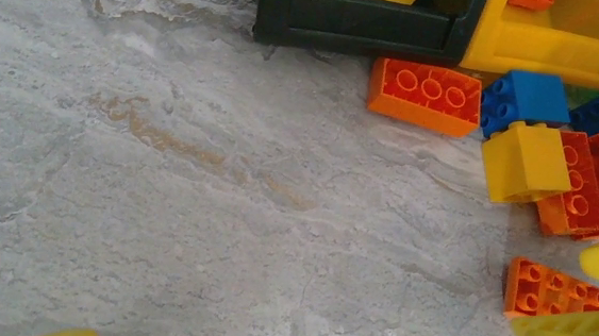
**Question:** The orange brick located at (427,95) less wide than 2 centimeters? True or false?
**Answer:** false

**Question:** Tell me how long the orange brick located at (427,95) is, end to end. No need to be exact. Reply in plain English.
**Answer:** Roughly 7 centimeters at its longest.

**Question:** Give the depth of the orange brick located at (427,95) relative to the camera. No need to be exact. Reply in plain English.
**Answer:** Around 24 centimeters.

